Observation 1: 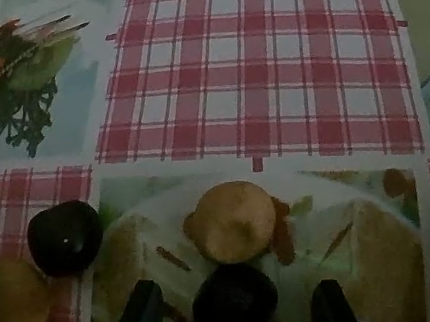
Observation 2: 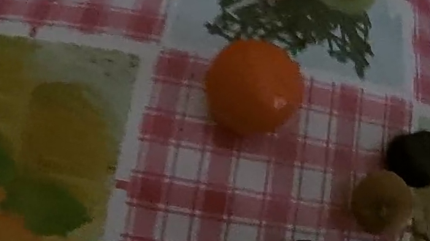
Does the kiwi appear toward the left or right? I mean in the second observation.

right

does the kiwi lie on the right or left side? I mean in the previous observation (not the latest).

left

